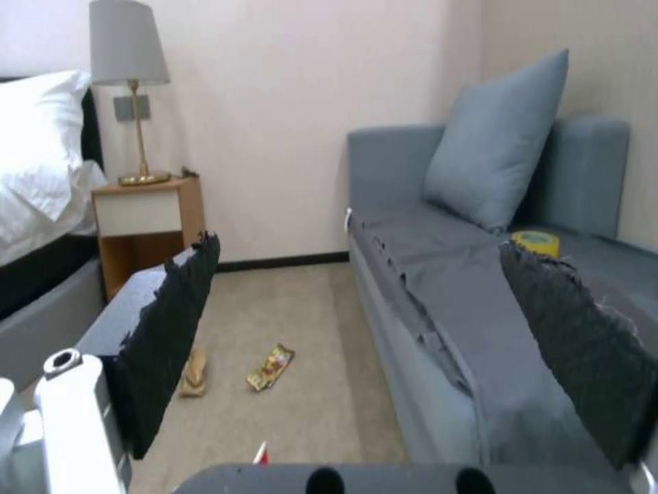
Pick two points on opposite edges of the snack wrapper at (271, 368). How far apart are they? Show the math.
True span ≈ 18.7 cm
Edges: (253, 388), (290, 349)
Apparent span = √((290 − 253)² + (388 − 349)²) = 54 px
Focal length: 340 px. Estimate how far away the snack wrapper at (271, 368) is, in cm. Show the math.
Depth = focal length × true span / apparent span = 340 × 18.7 / 54 = 117.7 cm
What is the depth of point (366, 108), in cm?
184.9
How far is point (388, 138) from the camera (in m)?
1.736
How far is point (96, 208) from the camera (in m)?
1.505
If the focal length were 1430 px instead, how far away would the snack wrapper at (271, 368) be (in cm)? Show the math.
Depth = focal length × true span / apparent span = 1430 × 18.7 / 54 = 495.2 cm
